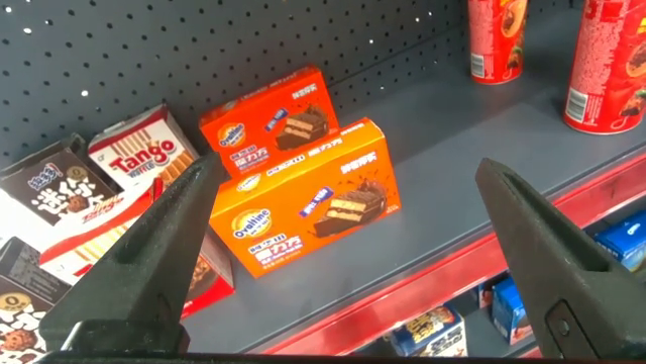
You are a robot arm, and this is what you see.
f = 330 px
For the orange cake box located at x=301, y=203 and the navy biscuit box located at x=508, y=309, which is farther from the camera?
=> navy biscuit box
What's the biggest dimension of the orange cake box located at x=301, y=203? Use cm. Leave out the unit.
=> 17.2
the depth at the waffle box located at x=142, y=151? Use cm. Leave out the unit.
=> 40.3
